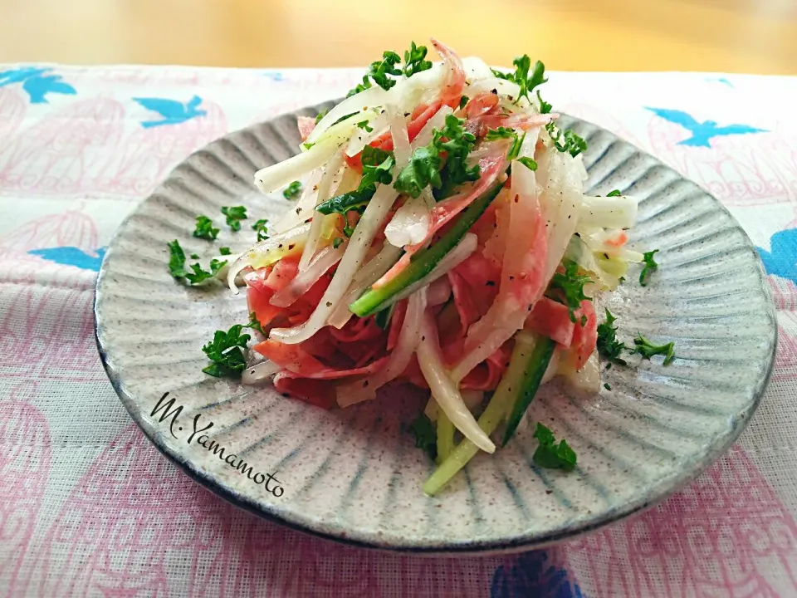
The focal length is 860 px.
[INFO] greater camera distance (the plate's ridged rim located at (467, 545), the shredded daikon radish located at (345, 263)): The shredded daikon radish
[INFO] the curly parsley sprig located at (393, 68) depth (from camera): 10.4in
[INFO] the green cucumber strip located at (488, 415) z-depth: 9.4in
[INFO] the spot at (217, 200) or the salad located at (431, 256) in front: The salad located at (431, 256)
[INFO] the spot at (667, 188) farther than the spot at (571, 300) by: 2.5in
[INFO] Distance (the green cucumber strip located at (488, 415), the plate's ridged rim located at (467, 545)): 1.9in
